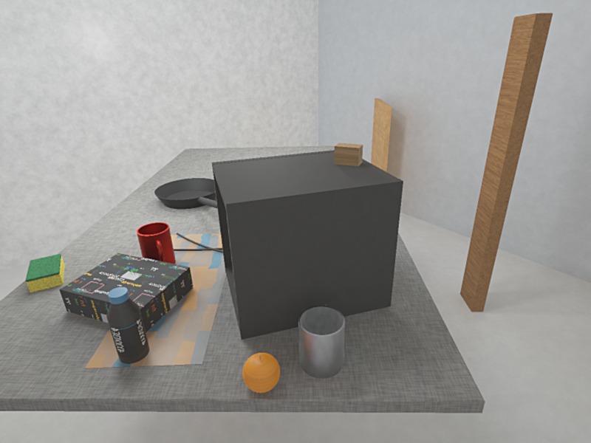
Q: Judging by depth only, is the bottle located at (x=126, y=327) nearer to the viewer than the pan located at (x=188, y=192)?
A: Yes.
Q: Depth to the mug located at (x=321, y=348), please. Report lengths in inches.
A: 23.0
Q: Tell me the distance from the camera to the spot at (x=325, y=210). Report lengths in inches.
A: 25.2
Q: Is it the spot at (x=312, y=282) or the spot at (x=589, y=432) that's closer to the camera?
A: spot at (x=312, y=282)
